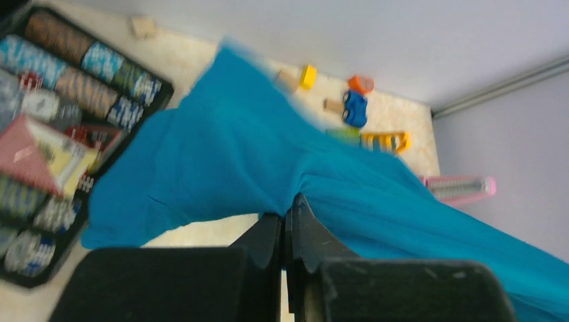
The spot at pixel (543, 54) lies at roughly 67.5 centimeters from the camera.
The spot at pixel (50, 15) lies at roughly 39.7 centimeters from the camera.
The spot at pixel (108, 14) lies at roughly 49.2 centimeters from the camera.
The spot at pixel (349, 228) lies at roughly 17.8 centimeters from the camera.
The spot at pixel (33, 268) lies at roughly 33.6 centimeters from the camera.
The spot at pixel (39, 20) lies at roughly 38.8 centimeters from the camera.
